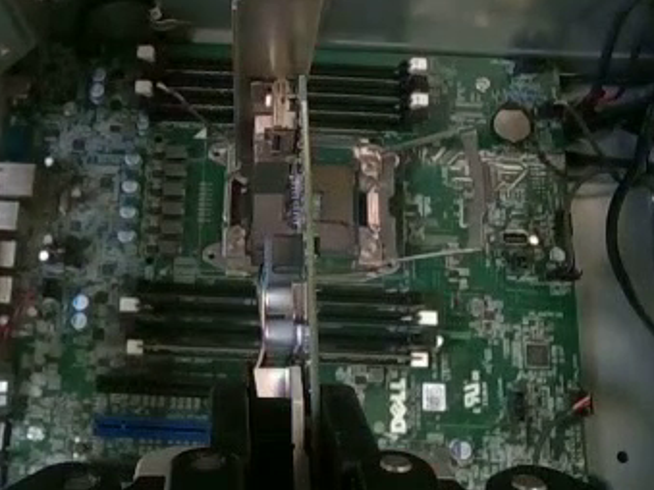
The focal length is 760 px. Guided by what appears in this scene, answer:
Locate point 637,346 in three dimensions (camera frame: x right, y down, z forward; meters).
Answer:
(0.159, 0.051, 0.422)

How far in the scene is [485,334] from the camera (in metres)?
0.41

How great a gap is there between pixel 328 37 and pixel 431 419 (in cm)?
20.6

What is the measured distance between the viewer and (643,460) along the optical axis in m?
0.42

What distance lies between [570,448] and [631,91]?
0.20m

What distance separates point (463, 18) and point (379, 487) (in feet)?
1.06

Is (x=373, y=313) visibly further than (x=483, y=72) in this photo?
No

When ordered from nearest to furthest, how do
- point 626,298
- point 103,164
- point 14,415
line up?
1. point 14,415
2. point 103,164
3. point 626,298

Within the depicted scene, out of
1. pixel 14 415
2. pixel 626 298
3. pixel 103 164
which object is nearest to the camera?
pixel 14 415

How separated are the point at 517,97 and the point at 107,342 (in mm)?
258

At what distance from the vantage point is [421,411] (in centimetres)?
39.5

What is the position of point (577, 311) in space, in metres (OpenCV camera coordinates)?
(0.129, 0.034, 0.418)

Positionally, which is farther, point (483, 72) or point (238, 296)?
point (483, 72)

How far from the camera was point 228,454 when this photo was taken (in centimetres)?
11.5

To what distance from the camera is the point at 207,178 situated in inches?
15.75

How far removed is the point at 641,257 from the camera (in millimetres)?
431

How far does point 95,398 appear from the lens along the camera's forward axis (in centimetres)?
37.6

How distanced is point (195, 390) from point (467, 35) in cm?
23.3

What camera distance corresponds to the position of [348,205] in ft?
1.33

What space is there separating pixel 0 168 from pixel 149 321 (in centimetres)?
10.6

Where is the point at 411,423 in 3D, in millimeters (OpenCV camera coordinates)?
(41, 87, 393)

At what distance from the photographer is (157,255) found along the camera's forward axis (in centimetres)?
39.0
